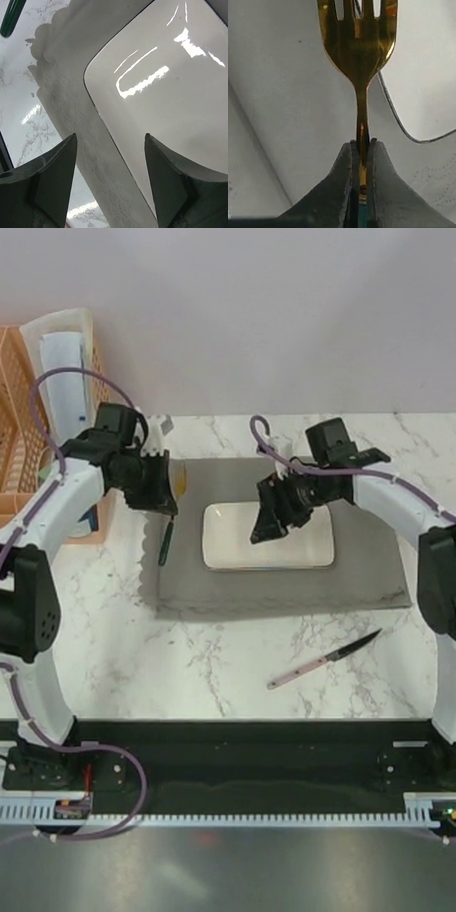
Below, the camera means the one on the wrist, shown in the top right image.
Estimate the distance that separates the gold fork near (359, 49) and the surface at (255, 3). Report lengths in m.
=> 0.122 m.
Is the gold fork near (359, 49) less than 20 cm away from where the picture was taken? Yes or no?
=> Yes.
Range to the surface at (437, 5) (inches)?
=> 10.0 in.
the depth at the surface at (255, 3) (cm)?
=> 22.7 cm.
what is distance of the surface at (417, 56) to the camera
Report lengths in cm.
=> 25.9 cm.
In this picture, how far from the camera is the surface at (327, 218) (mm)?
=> 79 mm.
